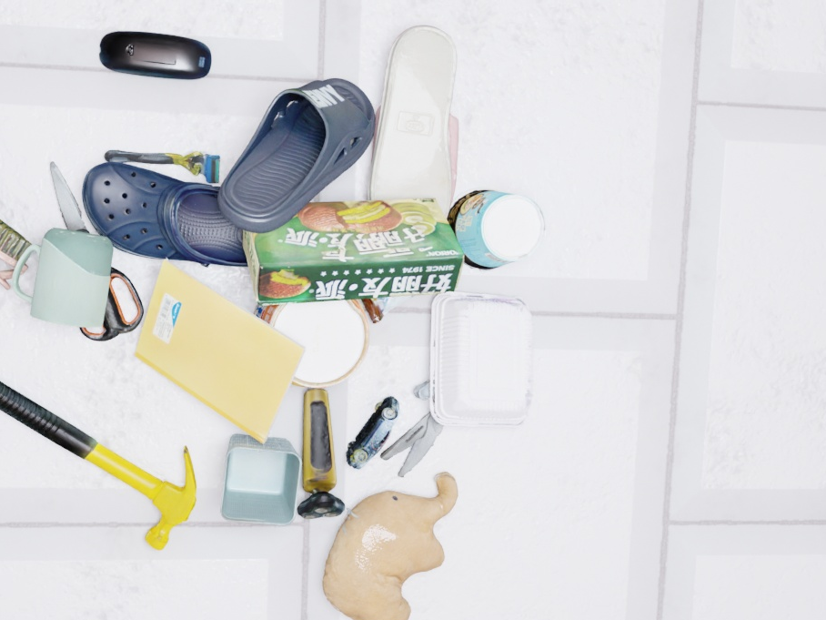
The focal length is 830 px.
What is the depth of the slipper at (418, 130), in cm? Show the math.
Edge pixels: (426, 25), (411, 198)
True size across the view ≈ 21.7 cm
Size in pixels = √((426 - 411)² + (198 - 25)²) = 174 px
Depth = focal length × true size / size in pixels = 830 × 21.7 / 174 = 103.5 cm
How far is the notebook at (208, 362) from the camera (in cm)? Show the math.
Edge pixels: (147, 306), (284, 395)
True size across the view ≈ 19.5 cm
Size in pixels = √((284 - 147)² + (395 - 306)²) = 163 px
Depth = focal length × true size / size in pixels = 830 × 19.5 / 163 = 99.3 cm
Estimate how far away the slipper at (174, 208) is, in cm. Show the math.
Edge pixels: (82, 196), (241, 237)
True size across the view ≈ 19.8 cm
Size in pixels = √((241 - 82)² + (237 - 196)²) = 164 px
Depth = focal length × true size / size in pixels = 830 × 19.8 / 164 = 100.2 cm
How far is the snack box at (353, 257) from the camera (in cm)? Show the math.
Edge pixels: (245, 254), (459, 243)
True size across the view ≈ 24.9 cm
Size in pixels = √((459 - 245)² + (254 - 243)²) = 214 px
Depth = focal length × true size / size in pixels = 830 × 24.9 / 214 = 96.6 cm
